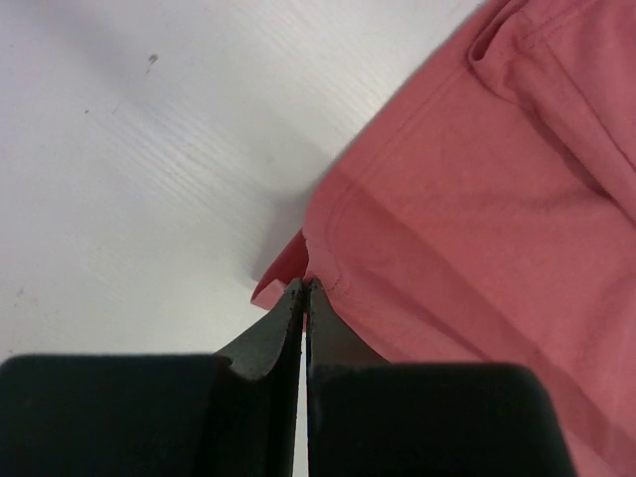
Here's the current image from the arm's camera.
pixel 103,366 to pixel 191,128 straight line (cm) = 19.9
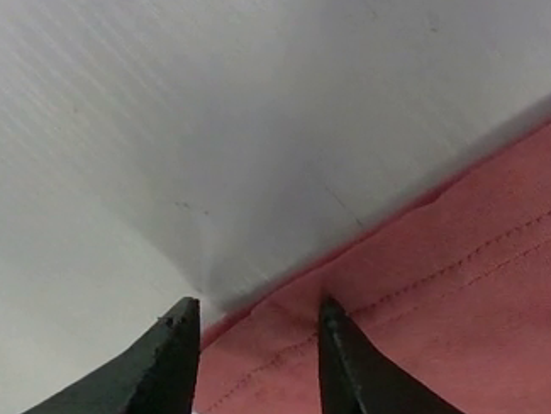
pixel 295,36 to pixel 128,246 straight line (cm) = 6.5
